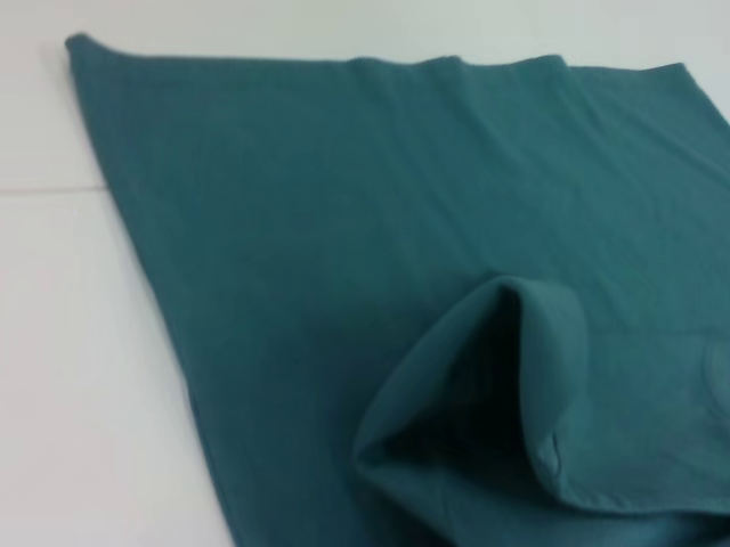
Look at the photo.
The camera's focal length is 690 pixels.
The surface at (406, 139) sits 16.1 inches from the camera.
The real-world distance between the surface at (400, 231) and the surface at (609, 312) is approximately 4.8 inches.
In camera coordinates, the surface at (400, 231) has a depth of 14.1 inches.
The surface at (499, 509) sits 10.9 inches from the camera.
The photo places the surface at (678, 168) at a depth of 19.6 inches.
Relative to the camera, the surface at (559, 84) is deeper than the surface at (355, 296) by 7.8 inches.
